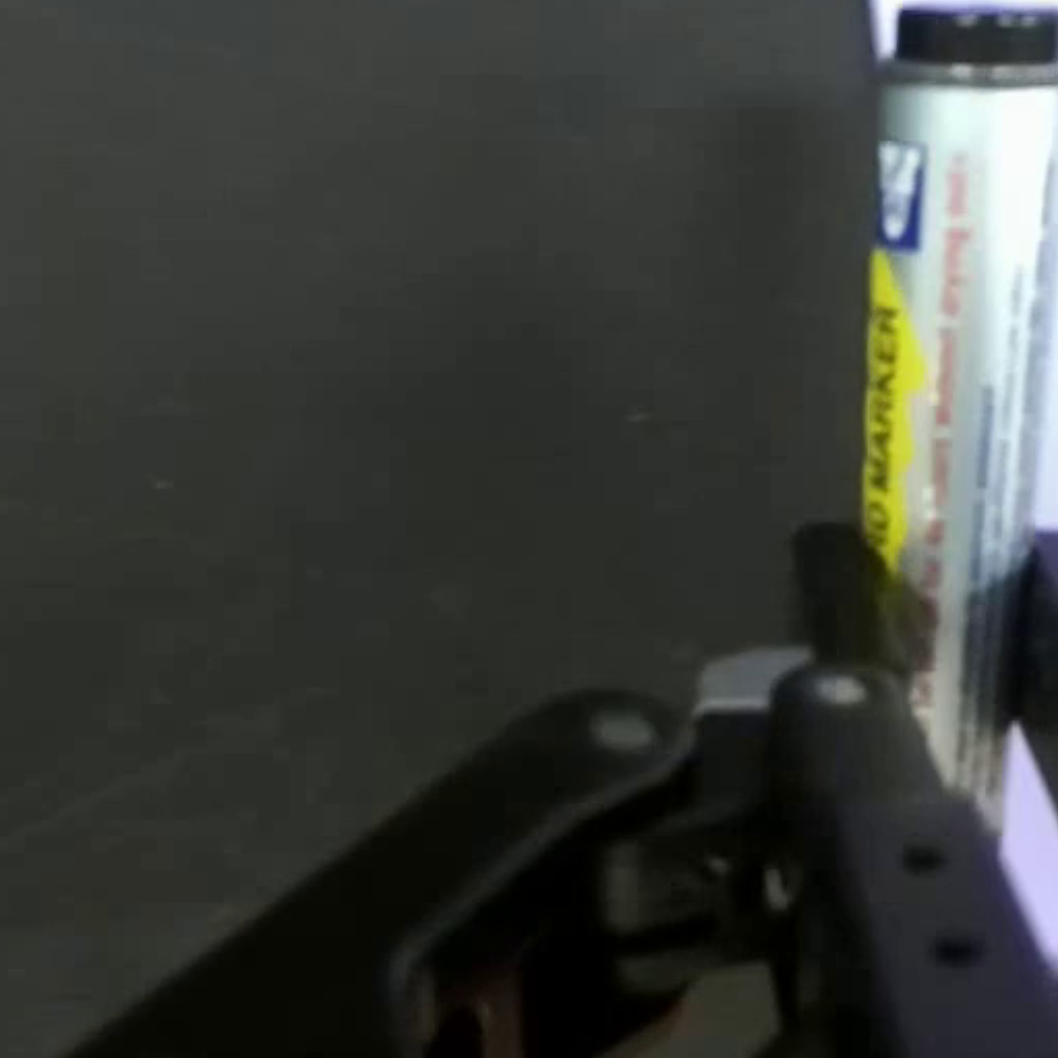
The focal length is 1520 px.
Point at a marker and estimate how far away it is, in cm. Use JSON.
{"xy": [978, 75], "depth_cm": 14.0}
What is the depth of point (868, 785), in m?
0.110
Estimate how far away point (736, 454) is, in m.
0.213
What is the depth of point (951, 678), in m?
0.162
